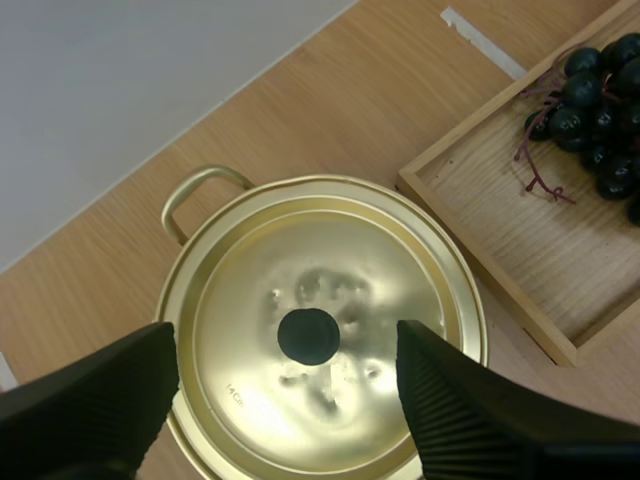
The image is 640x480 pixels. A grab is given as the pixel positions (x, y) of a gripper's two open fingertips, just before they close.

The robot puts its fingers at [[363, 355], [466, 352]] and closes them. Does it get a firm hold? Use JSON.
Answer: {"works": false, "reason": "misses"}

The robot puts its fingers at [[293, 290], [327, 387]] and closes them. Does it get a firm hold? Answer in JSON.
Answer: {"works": true}

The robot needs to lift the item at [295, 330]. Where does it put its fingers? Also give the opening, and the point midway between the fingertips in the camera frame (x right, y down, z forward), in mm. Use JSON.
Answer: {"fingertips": [[304, 274], [317, 402]], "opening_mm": 62, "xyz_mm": [-8, 48, 191]}

